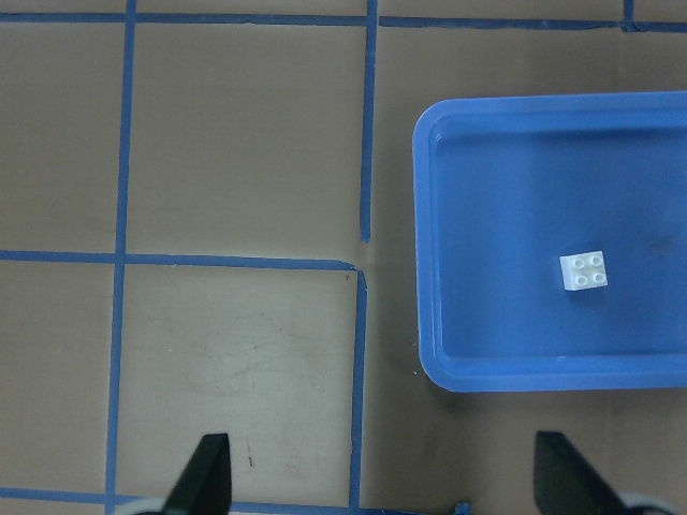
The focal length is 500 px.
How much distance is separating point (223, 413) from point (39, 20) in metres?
0.435

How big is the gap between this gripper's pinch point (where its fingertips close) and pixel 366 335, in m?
0.324

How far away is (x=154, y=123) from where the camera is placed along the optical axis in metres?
0.493

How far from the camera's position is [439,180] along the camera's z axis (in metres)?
0.481

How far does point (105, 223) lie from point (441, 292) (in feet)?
1.109

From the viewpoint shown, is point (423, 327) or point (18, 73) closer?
point (423, 327)

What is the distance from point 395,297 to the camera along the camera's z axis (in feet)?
1.583

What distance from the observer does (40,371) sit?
0.495 metres

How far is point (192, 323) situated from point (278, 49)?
0.282m

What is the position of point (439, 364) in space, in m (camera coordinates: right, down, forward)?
(0.085, 0.095, 0.453)

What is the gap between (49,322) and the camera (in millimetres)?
496

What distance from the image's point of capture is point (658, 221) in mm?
473

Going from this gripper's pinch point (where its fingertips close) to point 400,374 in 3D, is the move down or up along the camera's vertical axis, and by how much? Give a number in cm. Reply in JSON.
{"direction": "down", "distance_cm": 5.4}

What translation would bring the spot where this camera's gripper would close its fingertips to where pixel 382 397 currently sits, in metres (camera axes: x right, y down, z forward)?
(0.023, 0.076, 0.322)

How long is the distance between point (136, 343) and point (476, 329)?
332mm

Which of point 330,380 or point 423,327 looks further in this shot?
point 330,380

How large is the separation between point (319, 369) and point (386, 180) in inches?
7.70

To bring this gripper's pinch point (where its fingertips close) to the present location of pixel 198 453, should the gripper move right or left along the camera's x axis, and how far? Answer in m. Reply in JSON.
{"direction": "left", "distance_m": 0.052}

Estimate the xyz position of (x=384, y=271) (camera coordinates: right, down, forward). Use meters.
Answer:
(0.037, 0.012, 0.483)

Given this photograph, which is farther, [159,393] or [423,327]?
[159,393]

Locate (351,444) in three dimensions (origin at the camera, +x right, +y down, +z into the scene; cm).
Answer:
(0.5, 18.0, 48.3)

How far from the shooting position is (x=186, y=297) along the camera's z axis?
0.491 m

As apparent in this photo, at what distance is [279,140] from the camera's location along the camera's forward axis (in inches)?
19.24

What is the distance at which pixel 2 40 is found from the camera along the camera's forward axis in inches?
19.68

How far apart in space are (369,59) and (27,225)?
14.91 inches
